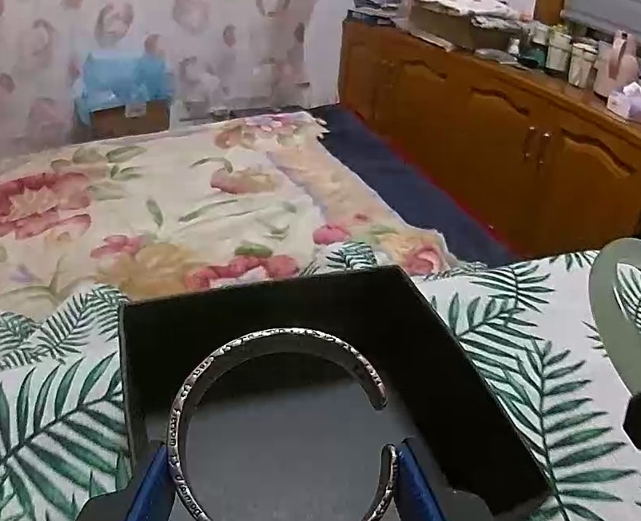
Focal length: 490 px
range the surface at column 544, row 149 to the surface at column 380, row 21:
1.01 m
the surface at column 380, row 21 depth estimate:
1.96 m
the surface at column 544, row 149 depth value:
1.35 m
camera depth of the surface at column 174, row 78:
1.87 m
